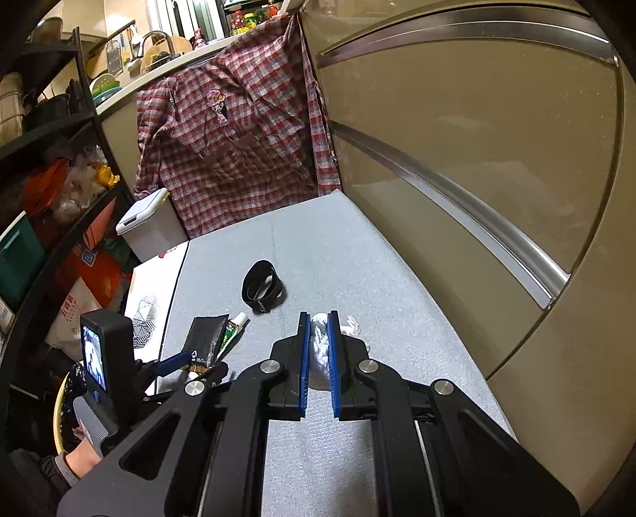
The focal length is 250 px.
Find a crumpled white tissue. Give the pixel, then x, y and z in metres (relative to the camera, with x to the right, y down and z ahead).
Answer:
(320, 344), at (0.001, 0.038, 0.106)

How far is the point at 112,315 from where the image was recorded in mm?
134

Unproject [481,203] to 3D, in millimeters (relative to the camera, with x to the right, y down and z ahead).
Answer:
(141, -49, 173)

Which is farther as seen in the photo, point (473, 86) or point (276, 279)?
point (276, 279)

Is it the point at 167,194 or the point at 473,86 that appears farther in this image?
the point at 167,194

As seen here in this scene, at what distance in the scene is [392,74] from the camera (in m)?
0.215

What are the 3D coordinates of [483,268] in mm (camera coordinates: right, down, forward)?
(156, 8, 193)

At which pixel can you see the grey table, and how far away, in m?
[357,262], 0.356 m

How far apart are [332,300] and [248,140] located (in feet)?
2.170

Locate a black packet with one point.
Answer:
(206, 338)

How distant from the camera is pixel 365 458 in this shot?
0.542 feet

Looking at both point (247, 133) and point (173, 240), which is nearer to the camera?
point (247, 133)

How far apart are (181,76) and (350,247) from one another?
0.897 metres

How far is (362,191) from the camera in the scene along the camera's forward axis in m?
0.485

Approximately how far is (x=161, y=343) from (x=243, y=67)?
2.307 ft

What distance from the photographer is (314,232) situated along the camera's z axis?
431 mm

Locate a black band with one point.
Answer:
(260, 287)

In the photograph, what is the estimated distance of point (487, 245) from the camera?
0.592 ft

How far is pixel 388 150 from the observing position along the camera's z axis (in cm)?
31.1

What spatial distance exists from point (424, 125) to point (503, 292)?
182 millimetres

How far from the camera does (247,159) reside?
0.812 metres

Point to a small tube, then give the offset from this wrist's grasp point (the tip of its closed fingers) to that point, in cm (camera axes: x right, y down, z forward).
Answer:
(232, 332), offset (-11.0, 5.5, 16.2)
